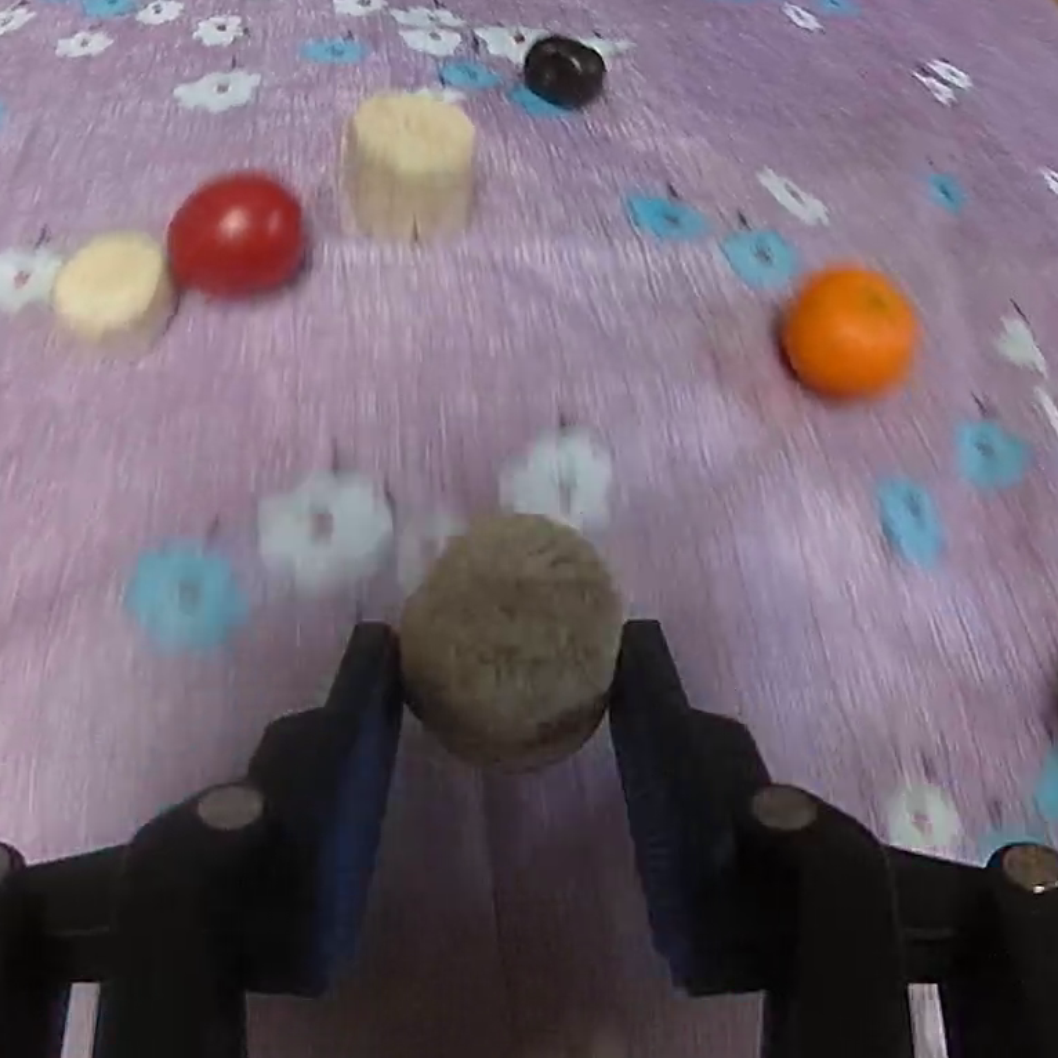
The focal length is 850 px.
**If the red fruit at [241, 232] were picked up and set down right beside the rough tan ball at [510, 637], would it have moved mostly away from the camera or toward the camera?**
toward the camera

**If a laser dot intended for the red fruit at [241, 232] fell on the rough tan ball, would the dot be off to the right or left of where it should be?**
right

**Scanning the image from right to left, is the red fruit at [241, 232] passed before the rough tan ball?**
no

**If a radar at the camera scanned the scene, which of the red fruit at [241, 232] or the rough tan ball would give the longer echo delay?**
the red fruit

